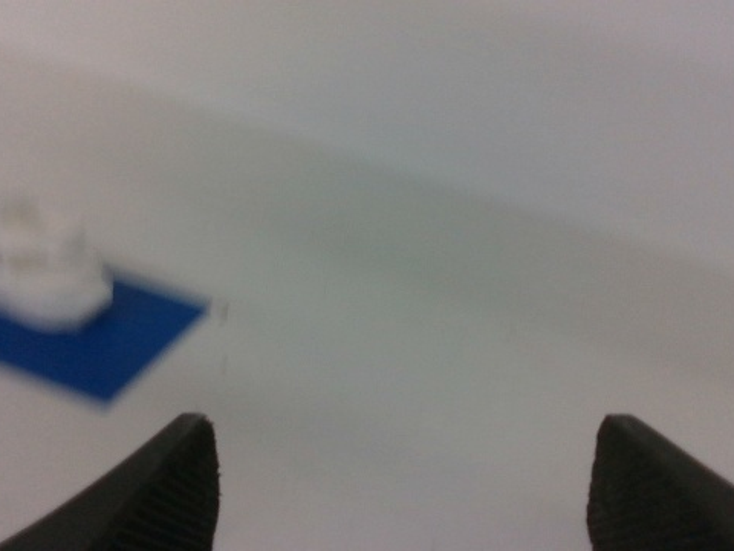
Input: For this photo, is the spot at (86, 159) or the spot at (95, 45) closer to the camera?
Output: The spot at (86, 159)
Input: Answer this for the image: the spot at (141, 115) closer to the camera than the spot at (546, 436)?
Output: No
Input: Let me know whether the spot at (35, 31) is farther from the camera than 12 inches.
Output: Yes
Input: Which is closest to the camera between the spot at (721, 302) and the spot at (312, 276)?
Output: The spot at (312, 276)
Input: How far apart, point to point, are the spot at (95, 45) and the spot at (35, 31) in inches?
Output: About 2.5 inches
